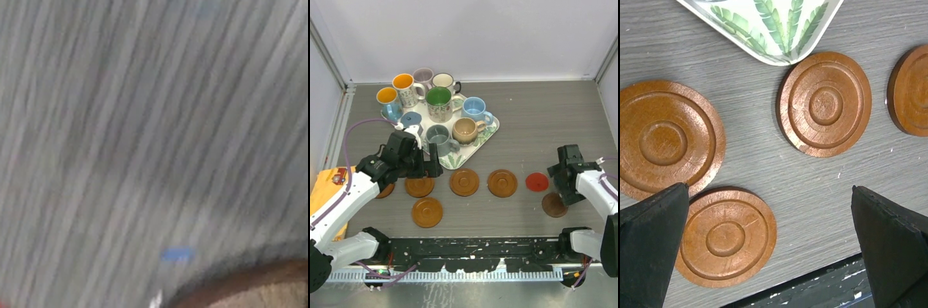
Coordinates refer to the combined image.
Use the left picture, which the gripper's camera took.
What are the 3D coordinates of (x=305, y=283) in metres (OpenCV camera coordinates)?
(0.033, 0.028, 0.146)

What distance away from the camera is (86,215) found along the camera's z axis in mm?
154

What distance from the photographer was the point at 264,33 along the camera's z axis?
0.134m

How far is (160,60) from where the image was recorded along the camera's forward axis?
0.139m

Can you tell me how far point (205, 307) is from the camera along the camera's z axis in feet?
0.497

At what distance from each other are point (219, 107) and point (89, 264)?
0.049 metres

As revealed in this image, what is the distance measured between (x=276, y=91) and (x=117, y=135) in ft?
0.111

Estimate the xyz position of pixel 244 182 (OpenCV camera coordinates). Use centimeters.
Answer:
(1.9, 0.6, 14.6)

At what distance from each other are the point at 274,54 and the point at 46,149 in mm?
52

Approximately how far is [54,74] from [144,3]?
0.93 inches

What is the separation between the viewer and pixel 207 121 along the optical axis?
142mm

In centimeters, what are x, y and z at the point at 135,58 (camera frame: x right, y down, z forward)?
(-0.4, -1.9, 14.0)

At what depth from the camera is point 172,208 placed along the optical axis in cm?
15.0

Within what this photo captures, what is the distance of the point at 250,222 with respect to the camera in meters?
0.149

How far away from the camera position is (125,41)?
0.455 feet

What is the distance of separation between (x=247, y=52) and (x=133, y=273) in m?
0.057

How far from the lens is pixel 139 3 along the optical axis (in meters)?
0.136
